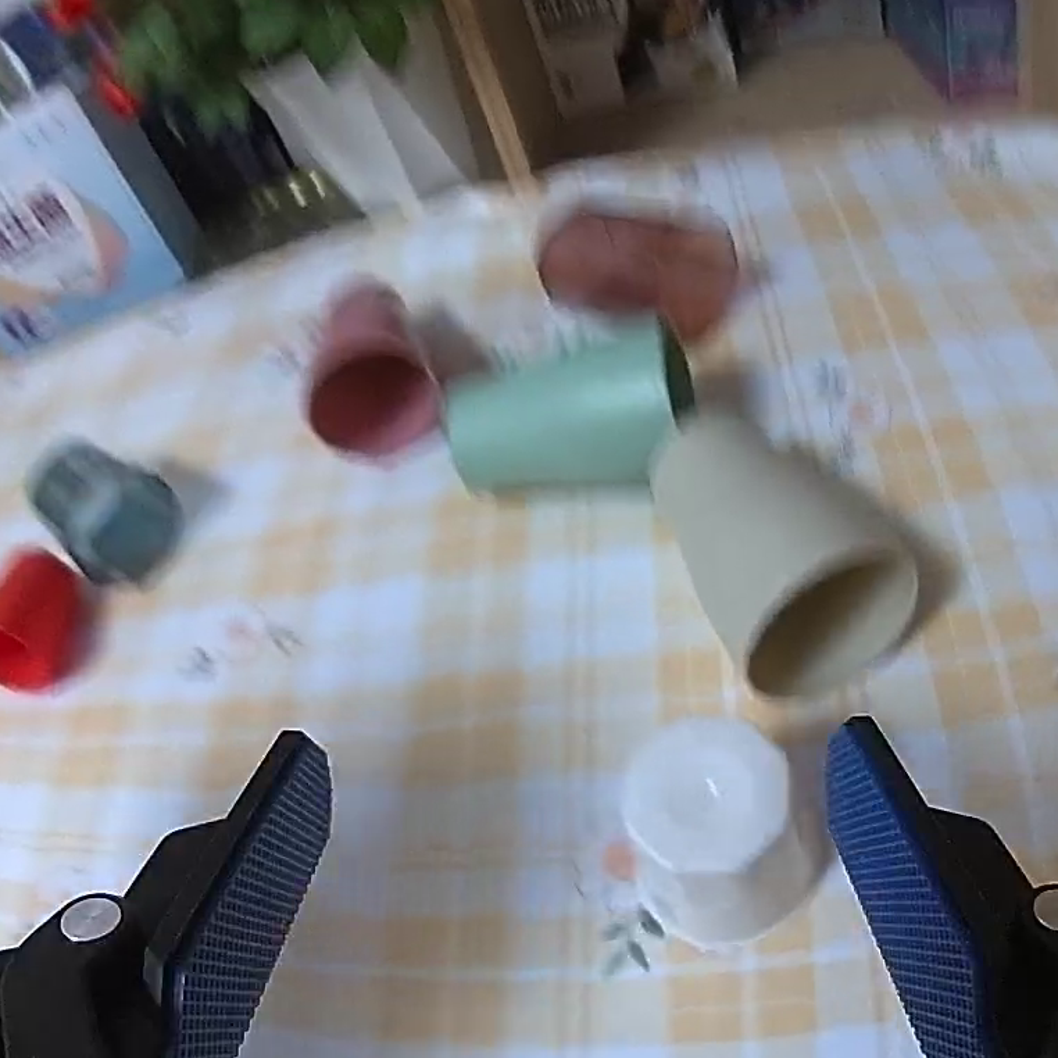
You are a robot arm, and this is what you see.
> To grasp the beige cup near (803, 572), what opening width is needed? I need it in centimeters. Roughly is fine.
7
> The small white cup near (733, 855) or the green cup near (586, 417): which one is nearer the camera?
small white cup
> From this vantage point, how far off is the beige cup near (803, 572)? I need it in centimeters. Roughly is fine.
26
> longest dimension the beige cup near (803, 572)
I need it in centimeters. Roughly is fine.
12
